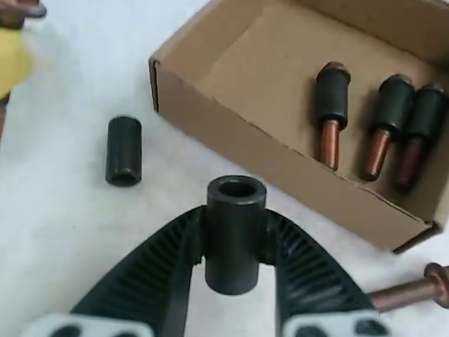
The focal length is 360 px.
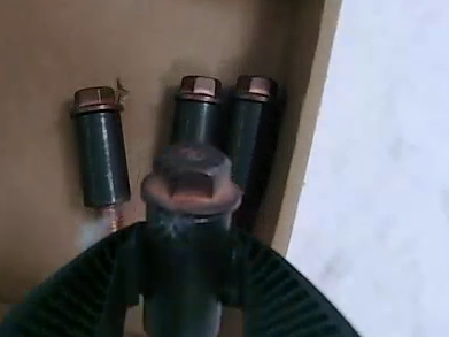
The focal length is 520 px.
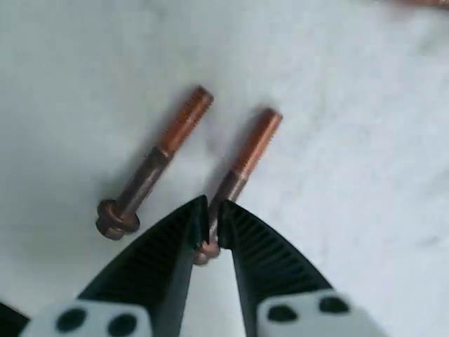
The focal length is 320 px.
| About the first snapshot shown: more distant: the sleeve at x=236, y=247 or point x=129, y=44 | Point x=129, y=44 |
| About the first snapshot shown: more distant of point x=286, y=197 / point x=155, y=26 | Point x=155, y=26 |
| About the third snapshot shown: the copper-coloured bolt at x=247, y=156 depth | 14 centimeters |
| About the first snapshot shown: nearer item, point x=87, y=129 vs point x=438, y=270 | Point x=438, y=270 |
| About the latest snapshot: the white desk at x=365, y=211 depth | 15 centimeters |
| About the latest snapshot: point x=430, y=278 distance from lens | 16 centimeters |
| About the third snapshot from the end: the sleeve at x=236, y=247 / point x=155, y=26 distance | 20 centimeters |
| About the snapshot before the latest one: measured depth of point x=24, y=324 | 9 centimeters |
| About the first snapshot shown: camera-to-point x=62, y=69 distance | 23 centimeters |
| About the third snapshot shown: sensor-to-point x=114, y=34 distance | 12 centimeters |
